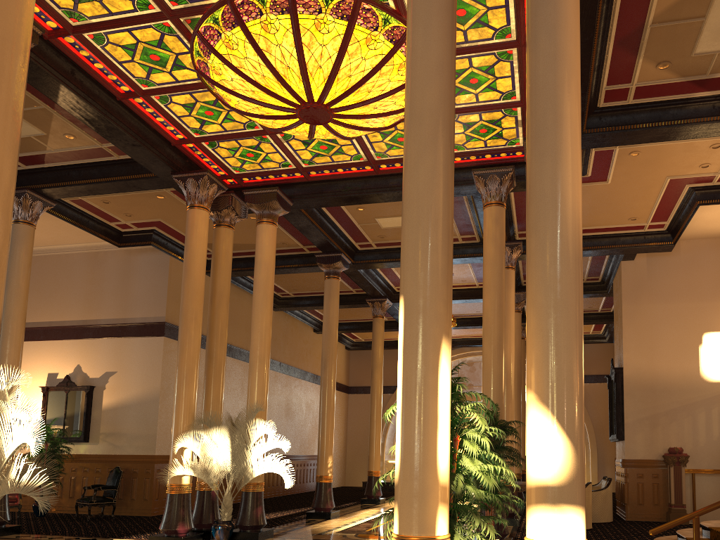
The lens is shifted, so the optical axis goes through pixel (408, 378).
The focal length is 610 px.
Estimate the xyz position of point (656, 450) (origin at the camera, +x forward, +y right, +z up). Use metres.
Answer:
(13.51, 5.51, -1.58)

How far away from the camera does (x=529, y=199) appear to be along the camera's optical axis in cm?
391

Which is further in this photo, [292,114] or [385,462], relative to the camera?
[385,462]

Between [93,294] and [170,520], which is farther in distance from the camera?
[93,294]

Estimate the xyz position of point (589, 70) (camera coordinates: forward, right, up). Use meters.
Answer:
(7.17, 2.08, 3.62)

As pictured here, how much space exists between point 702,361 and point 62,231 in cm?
1466

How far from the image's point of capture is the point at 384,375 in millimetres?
26760

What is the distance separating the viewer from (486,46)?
7161 mm

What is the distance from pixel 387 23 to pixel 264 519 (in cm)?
733

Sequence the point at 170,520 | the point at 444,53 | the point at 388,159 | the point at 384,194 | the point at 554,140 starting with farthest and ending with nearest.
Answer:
the point at 384,194 > the point at 388,159 > the point at 170,520 > the point at 444,53 > the point at 554,140

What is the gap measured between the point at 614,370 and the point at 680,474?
2.66m

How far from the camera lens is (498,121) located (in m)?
8.81

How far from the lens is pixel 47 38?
7042mm

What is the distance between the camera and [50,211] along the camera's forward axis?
1165 centimetres

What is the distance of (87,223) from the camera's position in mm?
12565

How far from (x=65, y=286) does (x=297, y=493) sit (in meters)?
10.2

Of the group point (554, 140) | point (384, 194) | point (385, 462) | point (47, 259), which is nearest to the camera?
point (554, 140)

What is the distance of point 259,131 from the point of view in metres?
9.13

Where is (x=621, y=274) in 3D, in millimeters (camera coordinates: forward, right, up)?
(14149, 4914, 2415)

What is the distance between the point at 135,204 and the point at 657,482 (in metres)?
12.4

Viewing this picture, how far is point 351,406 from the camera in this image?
26909mm

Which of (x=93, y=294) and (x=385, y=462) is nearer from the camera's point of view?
(x=93, y=294)

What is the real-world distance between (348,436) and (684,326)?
16.2 meters
